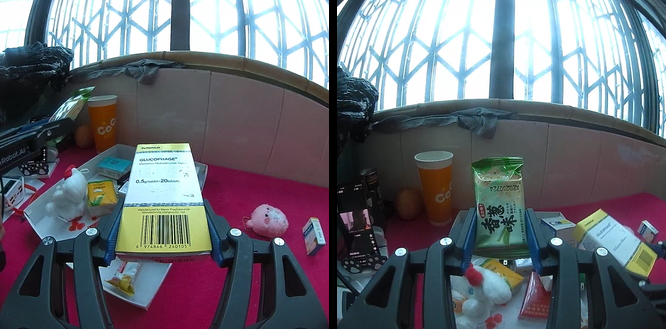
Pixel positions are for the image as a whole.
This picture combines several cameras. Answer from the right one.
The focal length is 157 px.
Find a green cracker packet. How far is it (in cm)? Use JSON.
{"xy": [499, 205], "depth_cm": 11.9}
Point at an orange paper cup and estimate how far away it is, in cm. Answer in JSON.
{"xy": [436, 189], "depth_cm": 30.3}
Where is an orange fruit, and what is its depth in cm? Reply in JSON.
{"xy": [408, 203], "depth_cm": 32.0}
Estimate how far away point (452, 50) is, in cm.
46.2
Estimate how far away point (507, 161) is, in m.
0.150
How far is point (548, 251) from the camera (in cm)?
7.5
